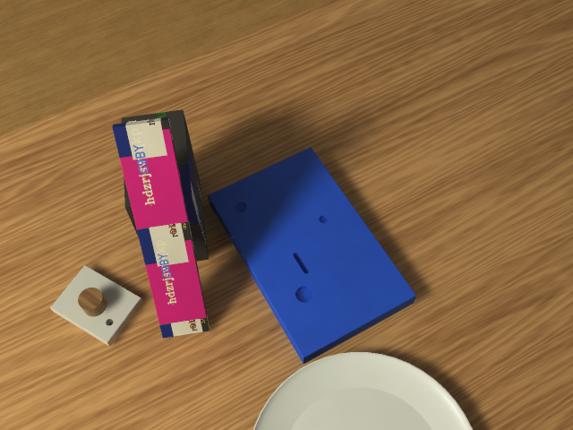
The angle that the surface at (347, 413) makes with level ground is 0°.
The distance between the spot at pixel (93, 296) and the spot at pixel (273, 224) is 17.5cm.
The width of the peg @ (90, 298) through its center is 2.1cm.
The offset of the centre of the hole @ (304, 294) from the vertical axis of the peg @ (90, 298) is 18.9cm.
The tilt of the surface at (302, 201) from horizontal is 0°.
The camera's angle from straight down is 30°.
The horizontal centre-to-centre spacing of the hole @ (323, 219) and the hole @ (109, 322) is 21.7cm.
